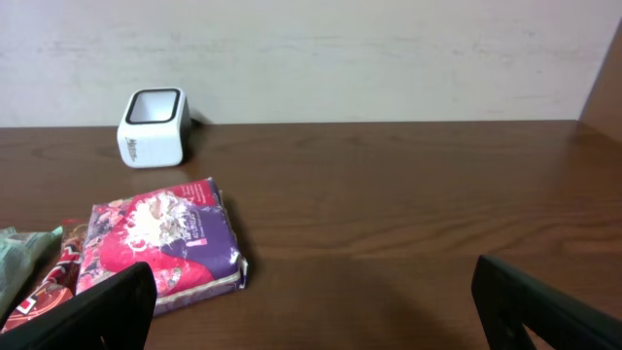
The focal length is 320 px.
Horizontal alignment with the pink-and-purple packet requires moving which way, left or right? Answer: left
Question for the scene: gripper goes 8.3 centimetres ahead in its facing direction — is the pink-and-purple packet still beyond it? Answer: Yes
